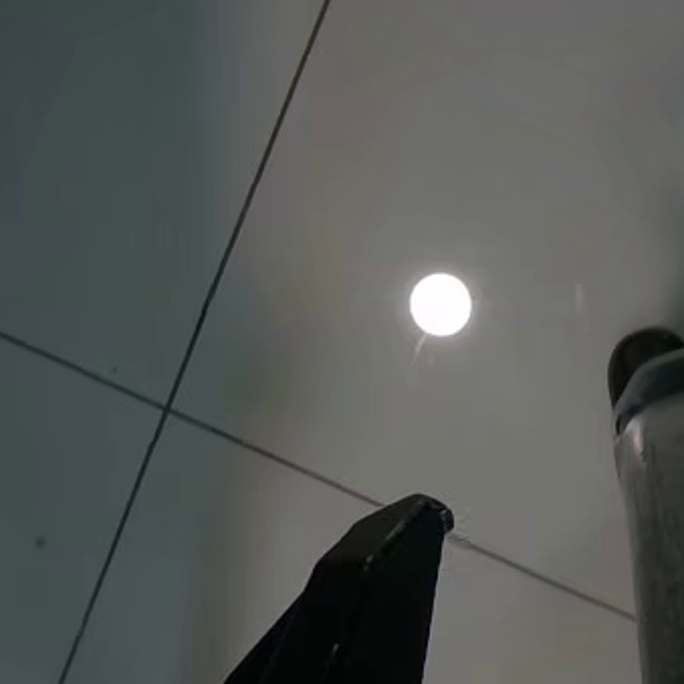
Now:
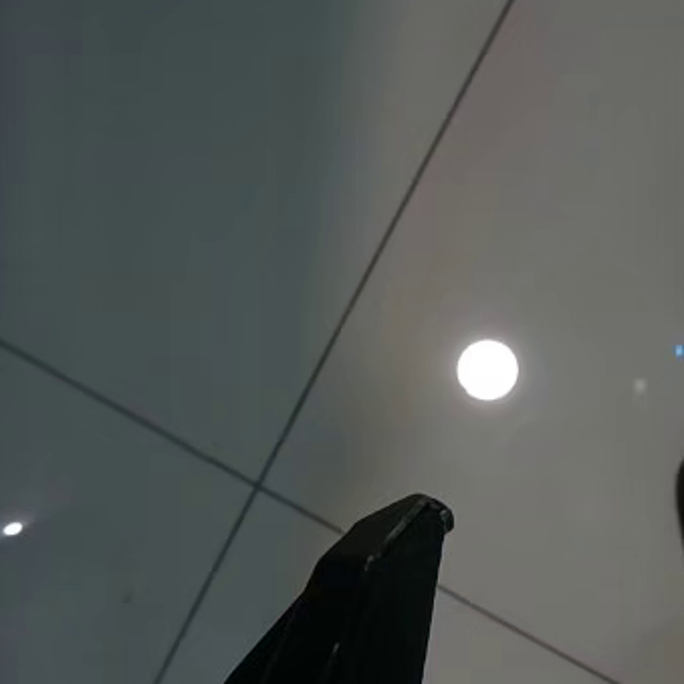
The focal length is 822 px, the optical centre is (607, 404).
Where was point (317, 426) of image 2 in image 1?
[224, 342]
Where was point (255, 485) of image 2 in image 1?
[164, 408]
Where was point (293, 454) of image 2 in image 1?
[201, 374]
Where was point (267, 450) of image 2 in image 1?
[173, 372]
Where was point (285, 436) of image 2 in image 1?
[191, 356]
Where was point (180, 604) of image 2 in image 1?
[100, 540]
